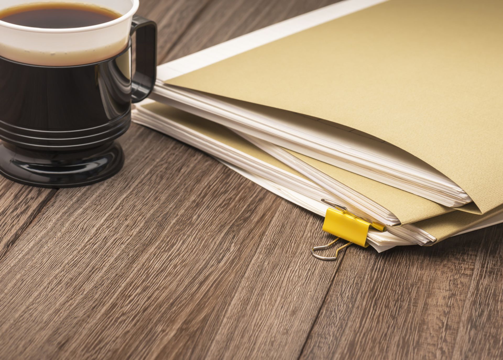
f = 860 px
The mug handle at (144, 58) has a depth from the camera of 422mm.
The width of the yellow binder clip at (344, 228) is 20mm.
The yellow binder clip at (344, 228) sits 373mm from the camera.
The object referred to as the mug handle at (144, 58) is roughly 40mm long.
